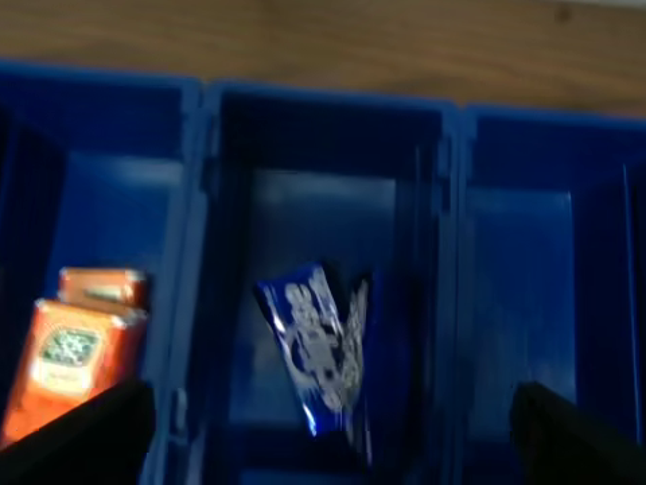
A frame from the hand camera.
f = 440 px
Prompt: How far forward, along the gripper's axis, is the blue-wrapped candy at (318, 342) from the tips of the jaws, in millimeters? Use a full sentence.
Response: The axial distance from the jaws to the blue-wrapped candy at (318, 342) is 88 millimeters.

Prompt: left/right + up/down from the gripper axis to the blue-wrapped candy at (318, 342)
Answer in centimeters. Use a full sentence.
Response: In gripper coordinates, pointing the fingers straight at the blue-wrapped candy at (318, 342) calls for a shift of 1.1 centimeters to the left and 6.4 centimeters down.

